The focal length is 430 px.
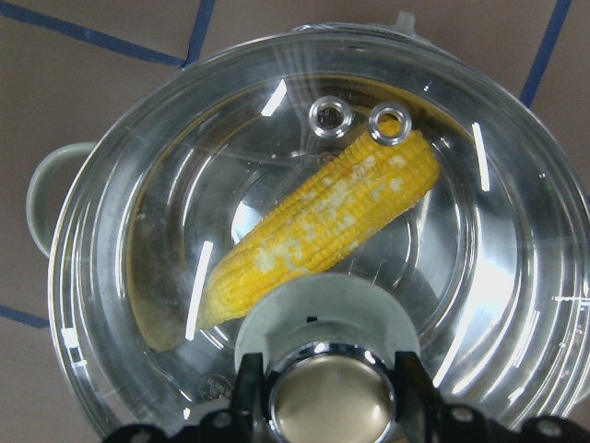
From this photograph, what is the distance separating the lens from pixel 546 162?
0.190m

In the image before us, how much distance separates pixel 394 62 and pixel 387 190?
0.068 meters

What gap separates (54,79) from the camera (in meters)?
0.323

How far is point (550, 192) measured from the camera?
0.636ft

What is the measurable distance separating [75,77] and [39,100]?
0.111 feet

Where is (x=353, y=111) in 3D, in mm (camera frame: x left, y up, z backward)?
(-29, 56, -219)

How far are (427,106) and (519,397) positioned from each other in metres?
0.153

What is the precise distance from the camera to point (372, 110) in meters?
0.216

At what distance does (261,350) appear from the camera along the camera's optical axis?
0.524 feet

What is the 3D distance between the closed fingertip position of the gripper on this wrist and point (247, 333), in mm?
34

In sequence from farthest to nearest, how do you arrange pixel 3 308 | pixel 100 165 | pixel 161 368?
pixel 3 308 → pixel 161 368 → pixel 100 165

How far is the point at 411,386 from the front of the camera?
13.1 centimetres

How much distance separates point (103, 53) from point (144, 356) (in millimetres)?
225

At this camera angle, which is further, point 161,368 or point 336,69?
point 161,368

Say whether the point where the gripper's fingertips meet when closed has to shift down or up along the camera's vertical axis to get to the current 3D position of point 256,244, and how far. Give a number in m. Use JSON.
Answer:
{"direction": "up", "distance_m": 0.044}

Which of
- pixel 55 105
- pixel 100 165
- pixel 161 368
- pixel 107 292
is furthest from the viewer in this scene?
pixel 55 105

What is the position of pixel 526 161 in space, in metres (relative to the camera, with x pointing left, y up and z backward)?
(-0.104, 0.027, -0.194)

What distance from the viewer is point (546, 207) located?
0.649 feet

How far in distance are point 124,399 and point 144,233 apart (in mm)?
83

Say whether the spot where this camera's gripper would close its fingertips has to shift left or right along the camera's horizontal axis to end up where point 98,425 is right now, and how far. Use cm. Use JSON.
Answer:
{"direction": "left", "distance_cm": 10.4}

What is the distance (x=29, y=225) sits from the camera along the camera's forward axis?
0.707 feet

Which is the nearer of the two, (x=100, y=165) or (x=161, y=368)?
(x=100, y=165)

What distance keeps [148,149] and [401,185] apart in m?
0.130

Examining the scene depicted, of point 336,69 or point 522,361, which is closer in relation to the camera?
point 336,69

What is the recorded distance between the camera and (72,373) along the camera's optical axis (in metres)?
0.196

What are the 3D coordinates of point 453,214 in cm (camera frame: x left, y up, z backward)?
(-9.6, 0.4, -26.3)

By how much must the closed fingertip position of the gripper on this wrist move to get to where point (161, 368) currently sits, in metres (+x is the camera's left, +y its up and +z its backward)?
(0.085, -0.022, -0.073)
